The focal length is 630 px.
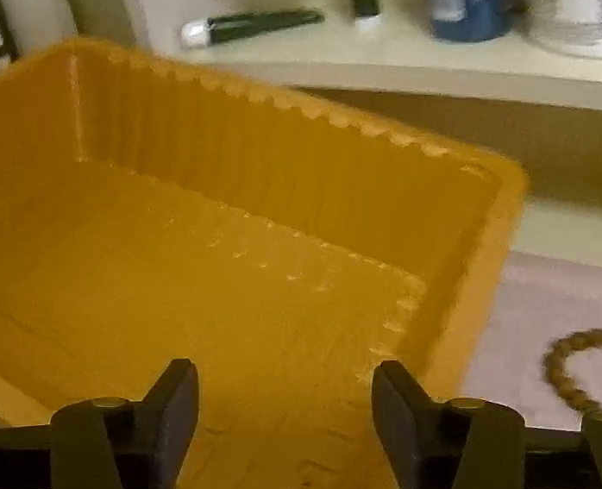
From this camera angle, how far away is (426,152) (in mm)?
284

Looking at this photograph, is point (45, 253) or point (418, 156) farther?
point (45, 253)

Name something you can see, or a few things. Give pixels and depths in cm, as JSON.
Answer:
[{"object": "white shelf", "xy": [545, 82], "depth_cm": 24.9}, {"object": "orange tray", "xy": [199, 280], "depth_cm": 31.3}, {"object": "pink cloth", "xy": [588, 297], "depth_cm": 27.3}]

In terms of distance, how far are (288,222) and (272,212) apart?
0.01 m

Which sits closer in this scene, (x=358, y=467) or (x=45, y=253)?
(x=358, y=467)

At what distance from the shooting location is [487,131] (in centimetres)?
37.6

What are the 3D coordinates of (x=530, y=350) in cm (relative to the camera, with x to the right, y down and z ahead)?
(9.6, 4.5, 25.6)

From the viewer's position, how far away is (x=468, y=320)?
0.686 feet

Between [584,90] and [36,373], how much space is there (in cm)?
26.3

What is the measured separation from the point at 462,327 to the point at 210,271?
14.8 cm

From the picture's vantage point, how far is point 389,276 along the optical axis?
30.9 centimetres

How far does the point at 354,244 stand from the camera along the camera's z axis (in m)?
0.32

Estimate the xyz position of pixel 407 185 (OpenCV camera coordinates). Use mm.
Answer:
(49, -27, 295)

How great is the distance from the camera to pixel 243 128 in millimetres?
325

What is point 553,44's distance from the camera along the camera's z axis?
0.861 feet

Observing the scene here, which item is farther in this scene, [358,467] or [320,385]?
[320,385]

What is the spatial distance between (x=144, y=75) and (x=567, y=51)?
0.22 m

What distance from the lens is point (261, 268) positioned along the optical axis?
0.32 meters
